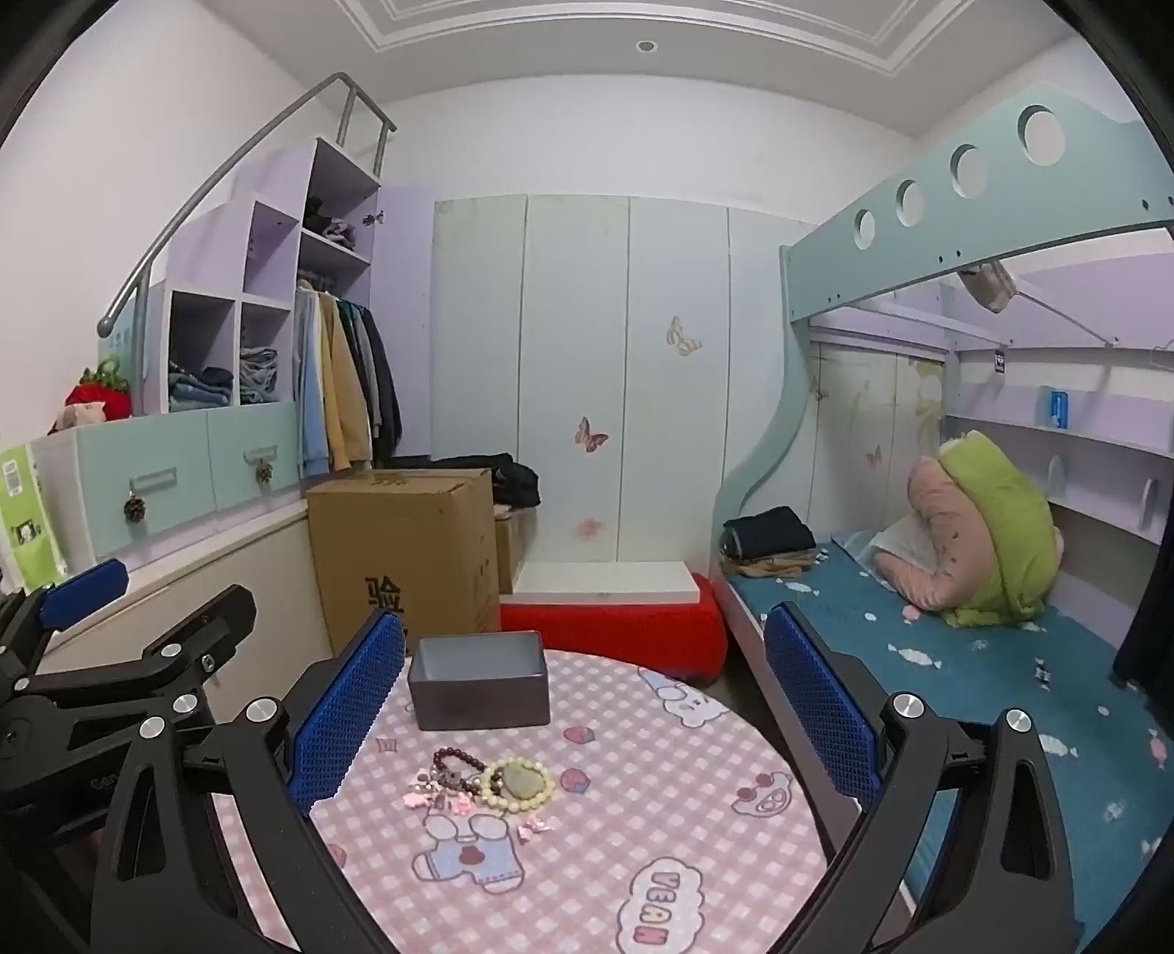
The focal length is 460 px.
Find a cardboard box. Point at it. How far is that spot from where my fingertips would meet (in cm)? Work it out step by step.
Where the fingertips would meet: at (582, 614), depth: about 12.9 cm
Cardboard box: at (515, 528), depth: about 158.8 cm
Forward = object depth - fingertip depth = 158.8 - 12.9 = 145.9 cm
Right of the fingertips: about -22.5 cm
Down from the fingertips: about 10.1 cm
Distance = sqrt(forward^2 + right^2 + down^2) = sqrt(145.9^2 + (-22.5)^2 + 10.1^2) = 148.0 cm
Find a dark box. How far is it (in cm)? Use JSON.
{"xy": [486, 680], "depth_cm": 41.7}
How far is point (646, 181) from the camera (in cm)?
152.4
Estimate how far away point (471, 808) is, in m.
0.318
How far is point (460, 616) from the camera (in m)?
1.096
